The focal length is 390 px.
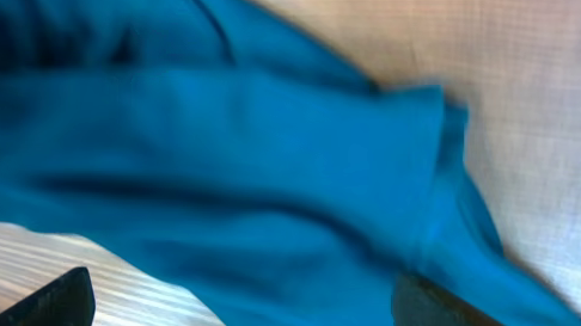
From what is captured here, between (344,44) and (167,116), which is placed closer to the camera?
(344,44)

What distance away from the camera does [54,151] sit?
24.0 cm

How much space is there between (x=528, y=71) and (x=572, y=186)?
2.53 inches

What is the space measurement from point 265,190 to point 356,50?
100 mm

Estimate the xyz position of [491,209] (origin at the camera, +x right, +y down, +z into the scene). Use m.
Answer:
(0.110, 0.025, 0.226)

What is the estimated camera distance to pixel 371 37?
212 millimetres

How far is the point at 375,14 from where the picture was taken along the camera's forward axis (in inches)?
8.17

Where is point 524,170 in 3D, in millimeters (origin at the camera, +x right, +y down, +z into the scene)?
(121, 3, 215)

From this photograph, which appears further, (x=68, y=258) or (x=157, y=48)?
(x=68, y=258)

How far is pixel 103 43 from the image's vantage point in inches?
9.16

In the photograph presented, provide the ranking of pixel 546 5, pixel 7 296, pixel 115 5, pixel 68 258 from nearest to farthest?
1. pixel 546 5
2. pixel 115 5
3. pixel 68 258
4. pixel 7 296

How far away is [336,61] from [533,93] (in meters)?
0.098

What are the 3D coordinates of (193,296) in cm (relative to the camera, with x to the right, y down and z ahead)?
(-7.7, 10.5, 30.4)

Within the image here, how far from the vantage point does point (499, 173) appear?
0.718 feet

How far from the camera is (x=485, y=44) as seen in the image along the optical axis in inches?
7.90

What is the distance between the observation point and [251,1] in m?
0.220

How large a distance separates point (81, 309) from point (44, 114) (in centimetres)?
19.7

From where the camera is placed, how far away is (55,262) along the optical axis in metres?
0.336

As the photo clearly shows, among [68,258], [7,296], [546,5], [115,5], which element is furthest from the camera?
[7,296]

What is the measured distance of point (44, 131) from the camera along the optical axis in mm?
236

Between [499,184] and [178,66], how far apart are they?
0.193 m

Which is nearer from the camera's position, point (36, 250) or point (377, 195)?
point (377, 195)
